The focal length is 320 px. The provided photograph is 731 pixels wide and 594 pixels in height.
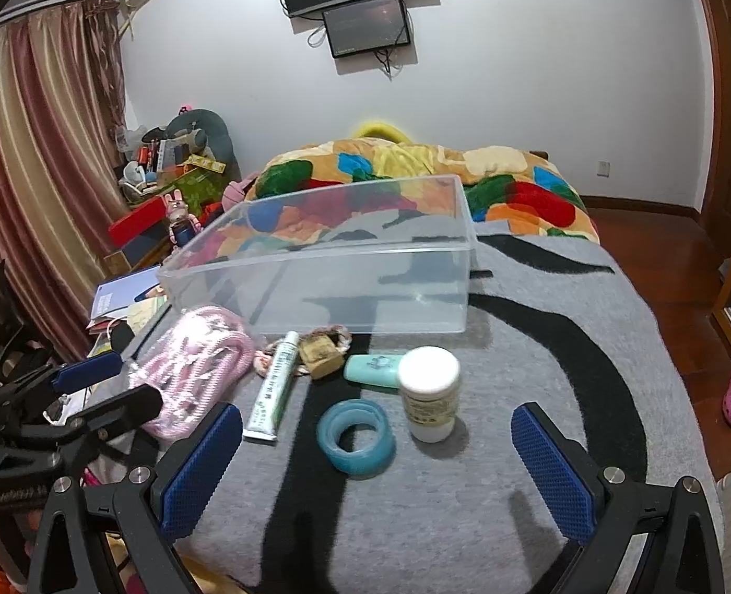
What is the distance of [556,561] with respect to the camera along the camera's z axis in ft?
0.283

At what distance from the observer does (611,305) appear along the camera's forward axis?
0.672 ft

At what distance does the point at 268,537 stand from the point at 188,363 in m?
0.133

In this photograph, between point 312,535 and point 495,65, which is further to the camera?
point 495,65

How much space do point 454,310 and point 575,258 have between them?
0.163 m

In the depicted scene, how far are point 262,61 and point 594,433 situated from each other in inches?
78.35

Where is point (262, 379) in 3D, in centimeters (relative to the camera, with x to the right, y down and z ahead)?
(-7.6, 6.0, 22.1)

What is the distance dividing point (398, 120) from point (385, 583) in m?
1.797

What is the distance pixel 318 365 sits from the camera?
20.3 cm

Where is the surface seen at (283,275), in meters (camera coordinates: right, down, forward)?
(-0.057, -0.015, 0.218)

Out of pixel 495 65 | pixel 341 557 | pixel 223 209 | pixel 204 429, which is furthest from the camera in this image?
pixel 495 65

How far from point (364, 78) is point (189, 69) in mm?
1097

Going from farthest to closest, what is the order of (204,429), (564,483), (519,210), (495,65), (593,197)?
(593,197)
(495,65)
(519,210)
(204,429)
(564,483)

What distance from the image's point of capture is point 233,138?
1.687 metres

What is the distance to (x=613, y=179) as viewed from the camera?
1.420 metres

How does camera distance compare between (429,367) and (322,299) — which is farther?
(322,299)

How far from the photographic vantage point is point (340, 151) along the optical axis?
2.744 ft

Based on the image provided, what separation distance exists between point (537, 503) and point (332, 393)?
0.457 feet

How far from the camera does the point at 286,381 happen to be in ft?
0.666

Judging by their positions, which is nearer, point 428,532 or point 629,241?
point 428,532

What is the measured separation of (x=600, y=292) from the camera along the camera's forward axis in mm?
219

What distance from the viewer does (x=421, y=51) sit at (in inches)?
49.41

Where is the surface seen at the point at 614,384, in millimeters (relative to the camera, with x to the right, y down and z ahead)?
(157, 53, 153)
